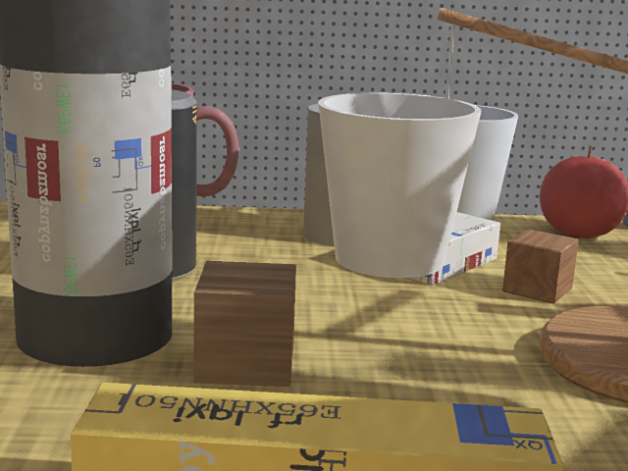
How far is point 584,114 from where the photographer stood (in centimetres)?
112.4

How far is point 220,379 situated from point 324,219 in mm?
251

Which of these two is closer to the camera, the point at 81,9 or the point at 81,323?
the point at 81,9

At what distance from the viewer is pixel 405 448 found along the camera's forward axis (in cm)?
34.5

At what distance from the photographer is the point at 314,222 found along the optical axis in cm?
71.2

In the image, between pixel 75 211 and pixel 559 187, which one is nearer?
pixel 75 211

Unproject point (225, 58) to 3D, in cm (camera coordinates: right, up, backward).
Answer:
(-10.5, 20.9, -109.0)

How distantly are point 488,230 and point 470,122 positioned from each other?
23.9 centimetres

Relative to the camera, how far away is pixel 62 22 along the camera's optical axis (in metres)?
0.438

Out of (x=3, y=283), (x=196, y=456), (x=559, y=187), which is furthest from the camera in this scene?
(x=559, y=187)

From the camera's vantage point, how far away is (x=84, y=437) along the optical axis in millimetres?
347

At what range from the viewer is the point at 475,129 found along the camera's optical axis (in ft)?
1.495

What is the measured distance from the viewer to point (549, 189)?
73.9 centimetres

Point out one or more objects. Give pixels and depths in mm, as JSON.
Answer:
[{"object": "cup", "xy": [394, 178], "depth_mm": 441}, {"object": "cube", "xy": [540, 265], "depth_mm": 606}]

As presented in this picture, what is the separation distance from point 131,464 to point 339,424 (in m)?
0.081

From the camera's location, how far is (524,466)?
0.341m

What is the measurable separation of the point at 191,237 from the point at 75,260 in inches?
6.05

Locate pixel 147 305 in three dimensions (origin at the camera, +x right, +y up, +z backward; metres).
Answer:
(-0.090, -0.038, -0.499)
